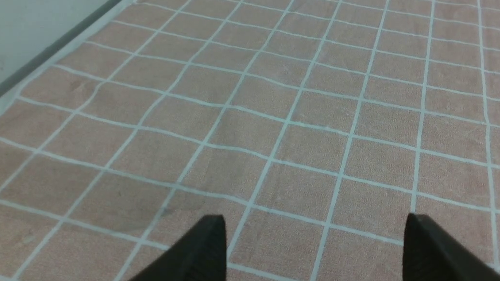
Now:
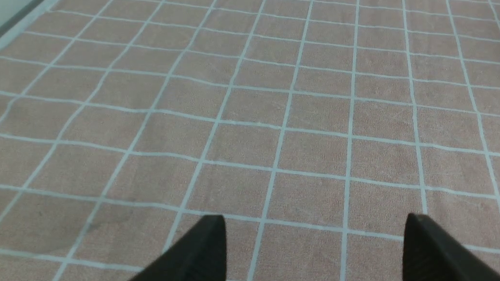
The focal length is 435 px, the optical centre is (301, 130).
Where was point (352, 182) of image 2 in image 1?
[418, 197]
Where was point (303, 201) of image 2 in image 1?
[368, 210]
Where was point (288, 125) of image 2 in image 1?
[356, 132]
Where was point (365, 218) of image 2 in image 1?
hidden
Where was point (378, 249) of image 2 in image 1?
hidden
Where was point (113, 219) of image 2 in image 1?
[186, 206]
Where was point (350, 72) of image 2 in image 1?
[421, 84]
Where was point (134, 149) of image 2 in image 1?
[209, 141]
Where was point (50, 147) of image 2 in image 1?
[132, 131]
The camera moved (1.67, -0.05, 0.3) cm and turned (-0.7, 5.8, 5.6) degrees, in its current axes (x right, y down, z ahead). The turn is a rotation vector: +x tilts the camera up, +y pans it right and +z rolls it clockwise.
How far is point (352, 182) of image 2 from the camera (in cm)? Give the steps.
Match in image 1: (418, 197)
Lens distortion: small
Without the rotation = (418, 197) rotated by (0.7, -5.8, -5.6) degrees = (377, 181)
Parallax in x = 377 − 352 = 25 px
Pixels from centre = 377 − 301 = 76 px
Depth = (focal length × move right − pixels from centre × move ahead) / parallax = (435 × 1.67 − 76 × 0.3) / 25 = (726.45 − 22.8) / 25 = 703.65 / 25 = 28.1 cm
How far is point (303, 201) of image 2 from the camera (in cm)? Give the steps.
Match in image 1: (368, 210)
Lens distortion: small
Without the rotation = (368, 210) rotated by (0.7, -5.8, -5.6) degrees = (331, 199)
Parallax in x = 331 − 303 = 28 px
Pixels from centre = 331 − 301 = 30 px
Depth = (focal length × move right − pixels from centre × move ahead) / parallax = (435 × 1.67 − 30 × 0.3) / 28 = (726.45 − 9) / 28 = 717.45 / 28 = 25.6 cm
